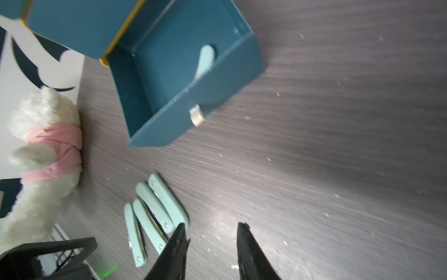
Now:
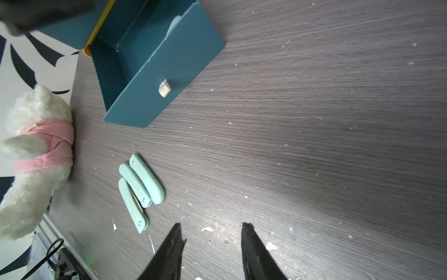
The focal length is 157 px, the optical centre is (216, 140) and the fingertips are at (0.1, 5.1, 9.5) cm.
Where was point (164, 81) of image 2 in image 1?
[196, 107]
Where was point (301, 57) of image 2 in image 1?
[360, 99]
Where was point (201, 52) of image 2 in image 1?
[240, 78]
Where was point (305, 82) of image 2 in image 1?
[364, 129]
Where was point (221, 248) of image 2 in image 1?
out of view
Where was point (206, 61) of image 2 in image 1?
[241, 85]
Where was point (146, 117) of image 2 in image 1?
[170, 139]
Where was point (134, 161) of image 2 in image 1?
[154, 181]
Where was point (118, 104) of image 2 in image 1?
[145, 133]
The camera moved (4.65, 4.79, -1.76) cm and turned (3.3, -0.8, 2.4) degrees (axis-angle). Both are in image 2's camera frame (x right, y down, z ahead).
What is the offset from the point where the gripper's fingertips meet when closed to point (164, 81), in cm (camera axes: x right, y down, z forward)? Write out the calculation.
In image 1: (196, 107)
Lens distortion: small
Corrected for the turn = (196, 107) rotated by (-3.3, 0.8, -2.4) degrees = (197, 117)
Parallax in y = 117 - 81 = 36 px
Pixels from centre = 117 - 140 = -23 px
Depth = (focal length * move down - pixels from centre * move ahead) / parallax = (157 * 4.79 - (-23) * (-1.76)) / 36 = (752.03 - 40.48) / 36 = 711.55 / 36 = 19.8 cm
Right of the camera ≈ -6.5 cm
Down from the camera ≈ -7.0 cm
From the fingertips = (right, down, depth) - fingertips = (-6.5, -7.0, 19.8) - (0.1, 5.1, 9.5) = (-6.6, -12.1, 10.3) cm
Between the fingers? no
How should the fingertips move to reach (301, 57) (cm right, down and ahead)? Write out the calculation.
In image 1: (360, 99)
Lens distortion: small
Corrected for the turn = (360, 99) rotated by (-3.3, 0.8, -2.4) degrees = (360, 102)
Parallax in x = 360 - 301 = 59 px
Pixels from centre = 360 - 216 = 144 px
Depth = (focal length * move right - pixels from centre * move ahead) / parallax = (157 * 4.65 - 144 * (-1.76)) / 59 = (730.05 - (-253.44)) / 59 = 983.49 / 59 = 16.7 cm
Right of the camera ≈ 9.1 cm
Down from the camera ≈ -8.3 cm
From the fingertips = (right, down, depth) - fingertips = (9.1, -8.3, 16.7) - (0.1, 5.1, 9.5) = (9.0, -13.4, 7.2) cm
Between the fingers? no
